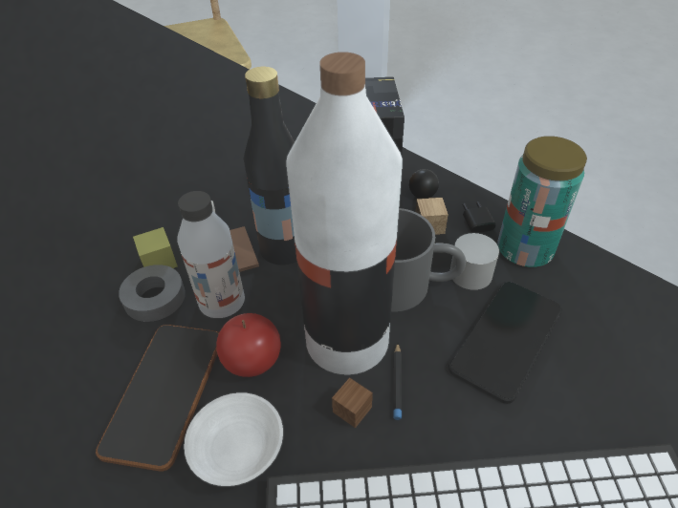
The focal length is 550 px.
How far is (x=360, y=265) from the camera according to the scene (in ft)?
1.433

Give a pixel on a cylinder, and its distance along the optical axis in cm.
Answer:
(476, 261), 59.6 cm

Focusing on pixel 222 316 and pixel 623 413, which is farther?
pixel 222 316

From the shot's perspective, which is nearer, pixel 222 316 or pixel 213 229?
pixel 213 229

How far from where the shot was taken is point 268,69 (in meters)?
0.519

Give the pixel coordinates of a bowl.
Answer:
(233,439)

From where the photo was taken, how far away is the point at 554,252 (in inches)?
25.05

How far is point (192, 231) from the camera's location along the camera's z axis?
20.57 inches

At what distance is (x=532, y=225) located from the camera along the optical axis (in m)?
0.595

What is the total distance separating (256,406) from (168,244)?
0.758 ft

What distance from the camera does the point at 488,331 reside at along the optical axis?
1.879 ft

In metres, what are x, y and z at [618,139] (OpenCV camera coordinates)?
(1.179, -0.483, 2.272)

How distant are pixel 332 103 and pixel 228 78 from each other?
678mm

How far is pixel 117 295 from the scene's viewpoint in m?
0.630

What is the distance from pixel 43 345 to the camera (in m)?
0.584

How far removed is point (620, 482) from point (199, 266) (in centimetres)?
42.5

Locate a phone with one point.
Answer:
[160, 399]

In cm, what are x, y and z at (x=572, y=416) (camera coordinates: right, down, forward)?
(22.1, 15.5, 51.2)

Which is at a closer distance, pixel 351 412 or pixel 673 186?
pixel 351 412

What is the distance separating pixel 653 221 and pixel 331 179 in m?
1.911
